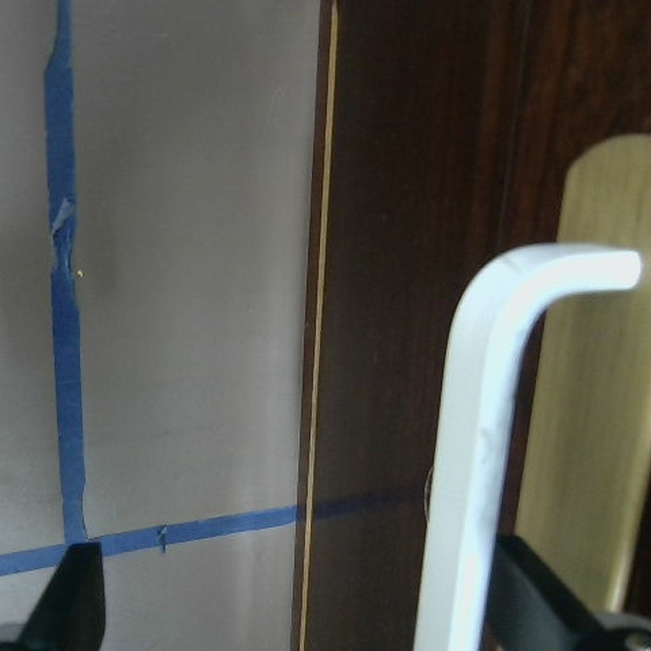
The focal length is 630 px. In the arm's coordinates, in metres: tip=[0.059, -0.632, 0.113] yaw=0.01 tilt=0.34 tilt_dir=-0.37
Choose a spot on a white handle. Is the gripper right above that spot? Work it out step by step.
White handle: pixel (501, 305)
Spot straight below the gripper: (184, 402)
Offset right in the picture ≈ 0.024 m
Offset up in the picture ≈ 0.070 m
Picture right, in the arm's axes = (cos(yaw), sin(yaw)) = (cos(0.01), sin(0.01)) = (1.000, 0.010)
Picture up, in the arm's axes = (-sin(yaw), cos(yaw)) = (-0.010, 1.000)
Move = offset right × picture right + offset up × picture up = 0.024 × (1.000, 0.010) + 0.070 × (-0.010, 1.000) = (0.023, 0.070) m
New position = tip + move = (0.059, -0.632) + (0.023, 0.070) = (0.082, -0.562) m
Length of the move = √(0.023² + 0.070²) = 0.074 m
Lined up (within 0.02 m)? 0.074 ≥ 0.02, so no
